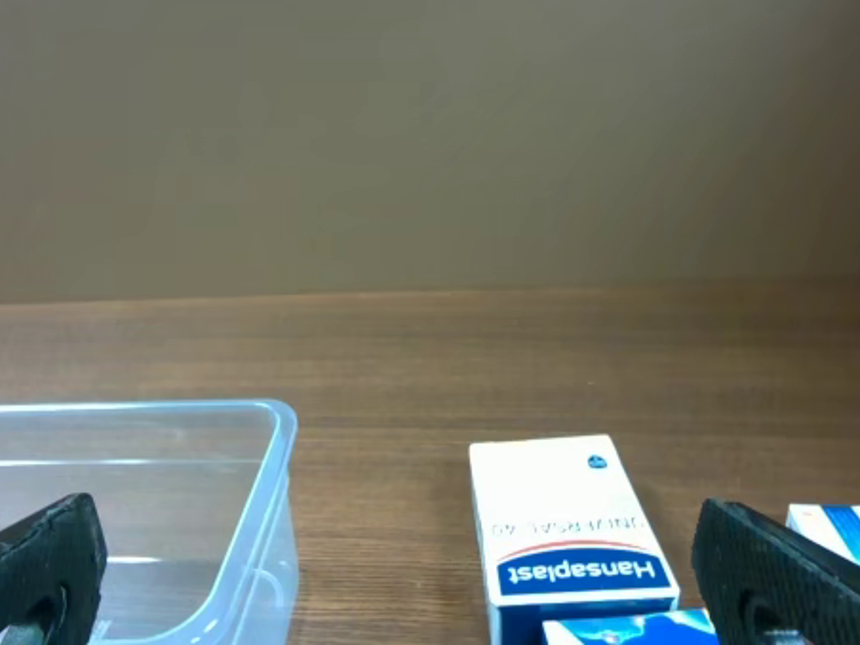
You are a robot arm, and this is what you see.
Q: How much left-right adjustment before the fingers are lined up with the white Hansaplast box @ x=569, y=552? (Unit: mm)
A: right: 69
Q: How far does the arm still need to advance before the fingertips are even with the white Hansaplast box @ x=569, y=552? (Unit: mm)
A: 135
